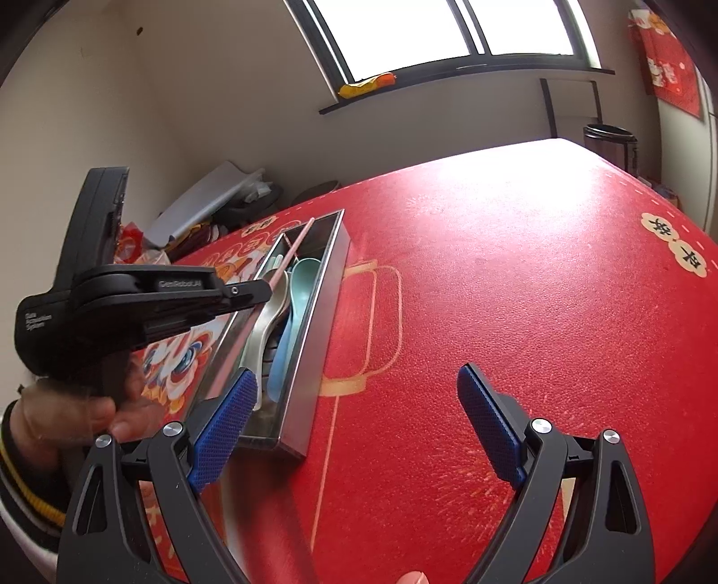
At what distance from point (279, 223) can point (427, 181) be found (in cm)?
30.4

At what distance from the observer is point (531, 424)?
6.8 centimetres

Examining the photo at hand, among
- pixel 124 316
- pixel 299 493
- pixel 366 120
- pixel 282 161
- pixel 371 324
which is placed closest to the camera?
pixel 124 316

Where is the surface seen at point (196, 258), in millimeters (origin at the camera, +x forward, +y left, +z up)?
(642, 413, 105)

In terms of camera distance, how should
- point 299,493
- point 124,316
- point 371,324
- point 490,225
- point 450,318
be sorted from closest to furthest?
point 124,316 → point 299,493 → point 450,318 → point 371,324 → point 490,225

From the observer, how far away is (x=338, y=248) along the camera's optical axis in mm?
286

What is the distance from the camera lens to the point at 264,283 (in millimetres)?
205

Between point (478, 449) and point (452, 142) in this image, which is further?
point (452, 142)

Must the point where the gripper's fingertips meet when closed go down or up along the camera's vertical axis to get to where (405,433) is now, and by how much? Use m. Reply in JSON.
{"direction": "down", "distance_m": 0.041}

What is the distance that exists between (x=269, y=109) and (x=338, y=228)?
3.716 ft

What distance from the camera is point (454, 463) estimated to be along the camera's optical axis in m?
0.119

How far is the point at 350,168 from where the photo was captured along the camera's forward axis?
3.860ft

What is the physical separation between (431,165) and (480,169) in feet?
0.366

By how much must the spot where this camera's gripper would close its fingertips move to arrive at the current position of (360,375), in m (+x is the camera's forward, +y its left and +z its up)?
(0.060, -0.004, -0.017)

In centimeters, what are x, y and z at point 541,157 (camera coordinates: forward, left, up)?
(34.4, -31.6, 23.7)

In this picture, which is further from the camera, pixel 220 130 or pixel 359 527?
pixel 220 130

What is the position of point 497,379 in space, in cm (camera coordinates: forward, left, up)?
(14.4, -8.5, -4.8)

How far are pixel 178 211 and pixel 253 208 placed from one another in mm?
346

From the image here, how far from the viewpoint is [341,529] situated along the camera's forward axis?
110mm

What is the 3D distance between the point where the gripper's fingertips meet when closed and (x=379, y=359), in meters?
0.066

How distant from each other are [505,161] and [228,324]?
470 millimetres

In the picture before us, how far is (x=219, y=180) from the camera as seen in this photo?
44.59 inches

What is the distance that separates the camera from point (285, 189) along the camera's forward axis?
49.97 inches

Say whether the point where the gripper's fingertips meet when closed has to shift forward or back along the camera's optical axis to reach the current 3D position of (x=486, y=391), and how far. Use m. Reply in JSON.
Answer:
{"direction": "back", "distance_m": 0.041}

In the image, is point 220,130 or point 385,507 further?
point 220,130

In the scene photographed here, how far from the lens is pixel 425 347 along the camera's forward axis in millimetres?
185

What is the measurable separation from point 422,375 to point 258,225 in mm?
552
